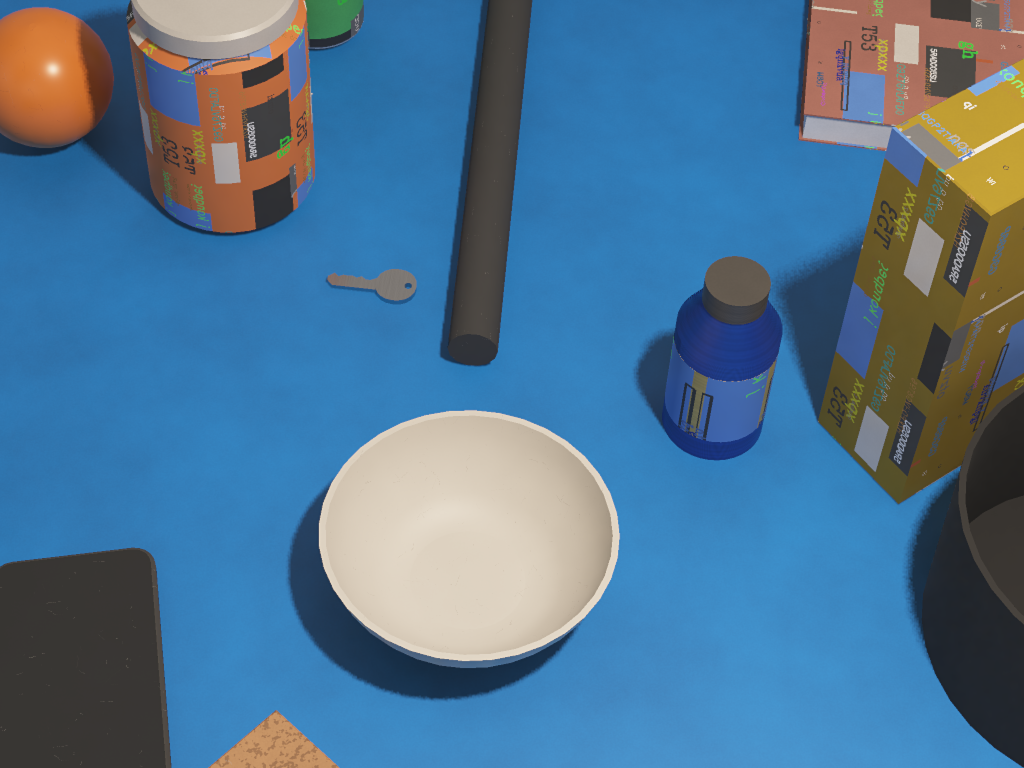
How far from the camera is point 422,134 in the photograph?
3.740 feet

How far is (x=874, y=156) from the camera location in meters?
1.142

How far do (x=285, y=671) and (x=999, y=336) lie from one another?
352mm

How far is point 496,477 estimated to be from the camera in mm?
979

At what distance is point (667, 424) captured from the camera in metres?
1.015

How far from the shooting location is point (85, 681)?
915mm

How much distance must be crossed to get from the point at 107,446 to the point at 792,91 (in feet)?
1.431

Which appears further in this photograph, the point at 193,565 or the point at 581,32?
the point at 581,32

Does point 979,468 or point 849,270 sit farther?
point 849,270

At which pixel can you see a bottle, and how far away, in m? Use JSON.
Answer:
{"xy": [722, 362], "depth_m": 0.954}

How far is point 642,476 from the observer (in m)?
1.004

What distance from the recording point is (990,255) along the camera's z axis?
0.864m

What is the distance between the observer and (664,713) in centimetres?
92.5

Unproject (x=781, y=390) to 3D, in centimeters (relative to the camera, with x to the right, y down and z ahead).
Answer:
(13.4, 0.3, 103.9)

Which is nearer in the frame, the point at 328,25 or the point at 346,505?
the point at 346,505

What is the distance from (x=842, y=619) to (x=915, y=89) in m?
0.337

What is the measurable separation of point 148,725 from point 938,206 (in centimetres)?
40.3

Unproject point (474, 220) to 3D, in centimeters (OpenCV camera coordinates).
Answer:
(-1.9, -8.4, 107.0)

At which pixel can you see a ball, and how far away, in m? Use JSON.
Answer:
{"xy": [51, 77], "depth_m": 1.070}
